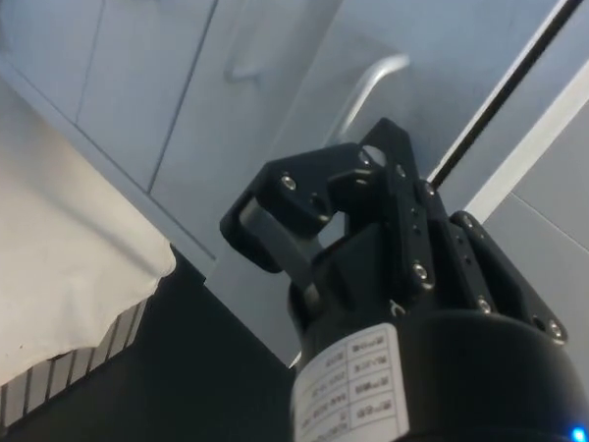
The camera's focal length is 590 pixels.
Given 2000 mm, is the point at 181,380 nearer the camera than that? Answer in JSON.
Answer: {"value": true}
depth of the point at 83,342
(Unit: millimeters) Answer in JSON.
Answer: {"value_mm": 889}
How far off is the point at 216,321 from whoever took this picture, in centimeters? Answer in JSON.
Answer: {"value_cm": 114.6}
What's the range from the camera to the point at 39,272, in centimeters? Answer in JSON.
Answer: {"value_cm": 71.0}
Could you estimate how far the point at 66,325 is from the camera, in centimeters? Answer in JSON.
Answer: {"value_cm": 83.6}
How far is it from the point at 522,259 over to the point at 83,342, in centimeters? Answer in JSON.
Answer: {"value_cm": 89.3}
